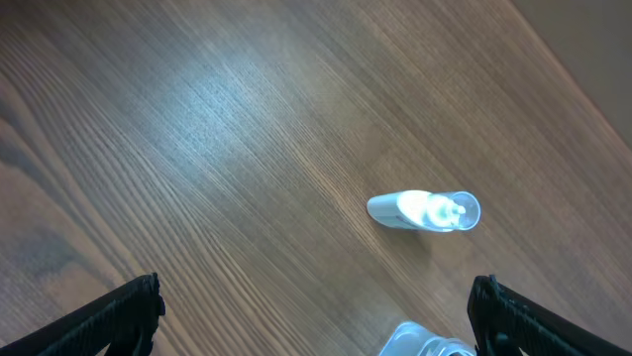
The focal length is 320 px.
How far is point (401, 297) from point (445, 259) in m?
0.07

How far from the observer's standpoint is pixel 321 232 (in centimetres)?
36.5

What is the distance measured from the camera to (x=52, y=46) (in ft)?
1.12

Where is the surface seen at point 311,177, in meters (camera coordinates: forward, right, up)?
(0.371, -0.005, 0.001)

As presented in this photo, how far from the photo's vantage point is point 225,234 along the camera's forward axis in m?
0.35

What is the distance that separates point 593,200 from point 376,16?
38.7 centimetres

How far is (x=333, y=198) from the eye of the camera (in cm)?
37.2

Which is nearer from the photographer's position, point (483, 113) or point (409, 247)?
point (409, 247)

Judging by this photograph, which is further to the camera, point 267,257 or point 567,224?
point 567,224

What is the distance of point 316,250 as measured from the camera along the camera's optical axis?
361 mm

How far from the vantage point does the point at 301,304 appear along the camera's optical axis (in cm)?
35.1

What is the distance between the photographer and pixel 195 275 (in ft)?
1.10

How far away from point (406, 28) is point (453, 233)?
27.0 cm

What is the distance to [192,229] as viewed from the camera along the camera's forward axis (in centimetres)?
34.2

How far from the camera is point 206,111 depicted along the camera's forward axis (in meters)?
0.36

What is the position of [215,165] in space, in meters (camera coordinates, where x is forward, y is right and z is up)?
(0.354, -0.111, 0.014)

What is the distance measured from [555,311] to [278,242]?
1.192 feet

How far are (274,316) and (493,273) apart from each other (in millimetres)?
272

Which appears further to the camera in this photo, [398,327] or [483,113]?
[483,113]

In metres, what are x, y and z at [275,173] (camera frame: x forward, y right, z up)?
(0.364, -0.045, 0.005)

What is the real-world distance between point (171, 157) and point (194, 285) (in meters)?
0.14
